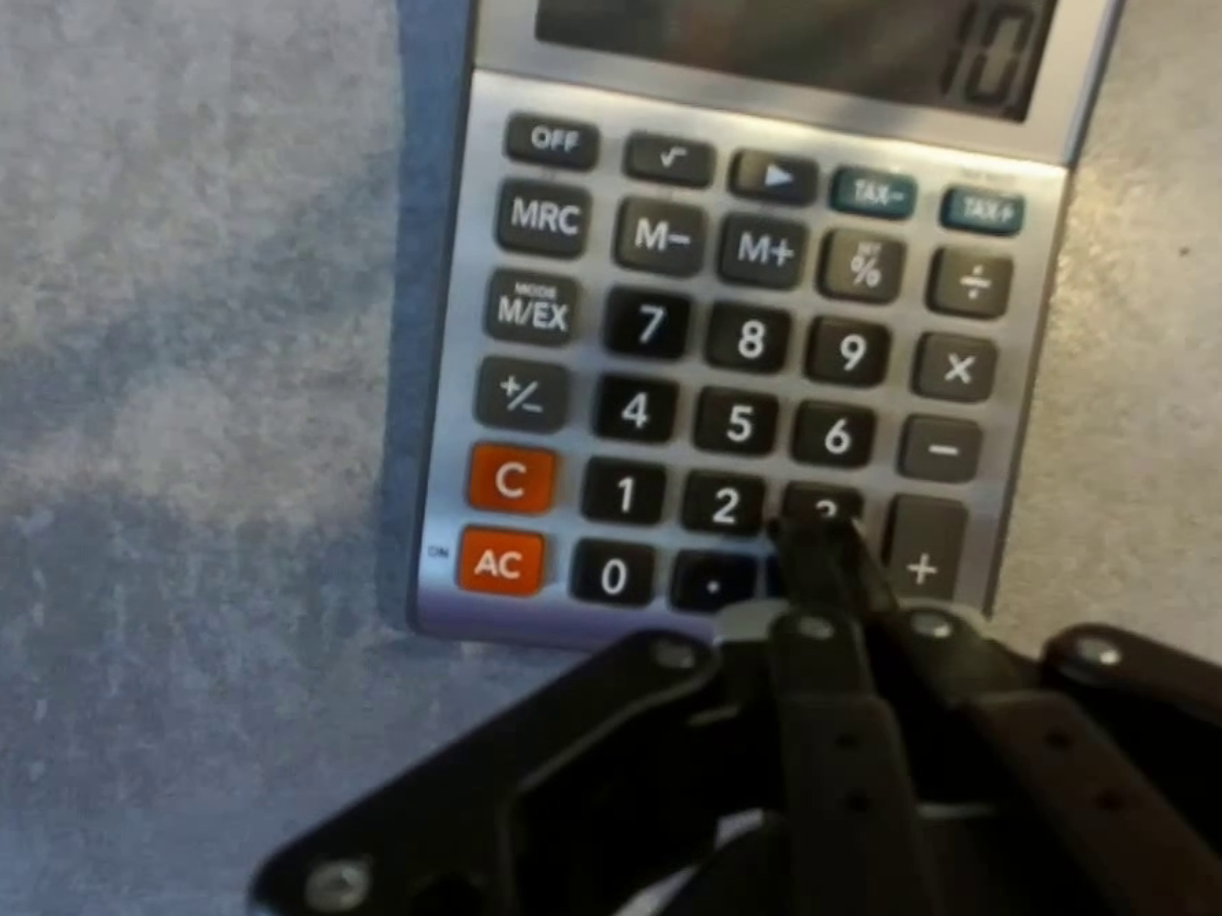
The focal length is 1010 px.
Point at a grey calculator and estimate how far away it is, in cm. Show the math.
Position in the image: (713, 387)
Endpoints: (448, 267), (1040, 337)
Size in pixels = √((1040 - 448)² + (337 - 267)²) = 596 px
Real size ≈ 10.2 cm
Distance = focal length × real size / size in pixels = 1010 × 10.2 / 596 = 17.3 cm
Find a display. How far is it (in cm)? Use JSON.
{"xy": [789, 32], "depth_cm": 16.2}
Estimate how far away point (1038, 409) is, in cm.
19.2
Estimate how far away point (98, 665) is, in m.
0.174
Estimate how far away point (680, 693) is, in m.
0.114
